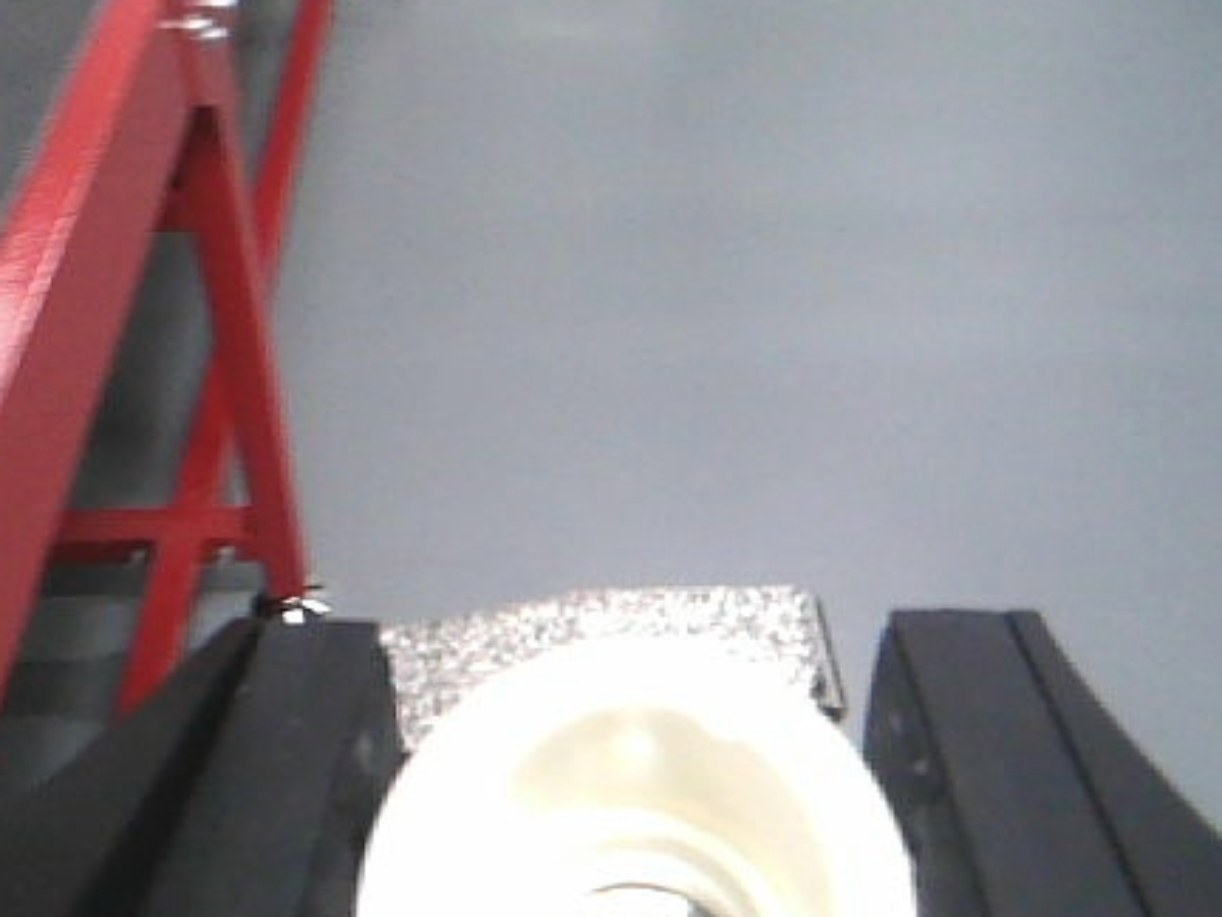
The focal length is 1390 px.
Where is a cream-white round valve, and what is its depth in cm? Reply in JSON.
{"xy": [632, 850], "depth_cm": 24.0}
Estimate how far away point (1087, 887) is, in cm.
8.6
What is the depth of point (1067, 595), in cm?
146.3
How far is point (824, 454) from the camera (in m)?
1.593
